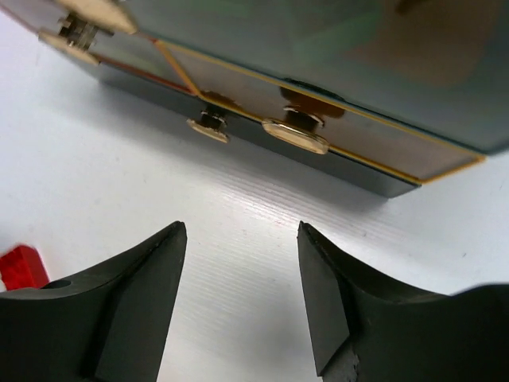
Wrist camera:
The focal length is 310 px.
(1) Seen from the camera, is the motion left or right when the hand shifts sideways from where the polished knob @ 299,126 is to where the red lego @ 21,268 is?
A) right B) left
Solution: B
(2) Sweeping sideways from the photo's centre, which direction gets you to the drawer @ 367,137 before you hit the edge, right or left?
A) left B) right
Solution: B
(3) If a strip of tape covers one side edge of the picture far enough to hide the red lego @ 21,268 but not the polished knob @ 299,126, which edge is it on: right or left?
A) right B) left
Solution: B
